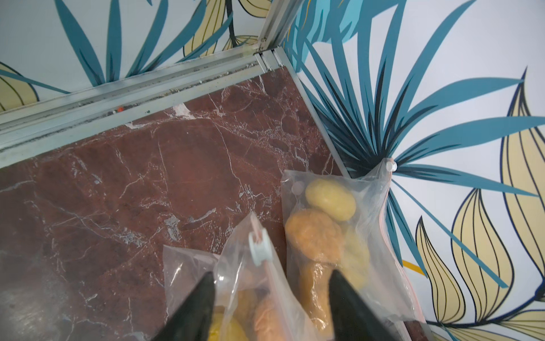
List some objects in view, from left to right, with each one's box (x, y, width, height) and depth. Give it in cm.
- yellow potato: [285, 209, 59, 55], 26.8 cm
- yellow potato: [299, 262, 36, 76], 26.4 cm
- yellow potato: [305, 179, 51, 42], 27.6 cm
- yellow potato: [340, 228, 30, 62], 28.9 cm

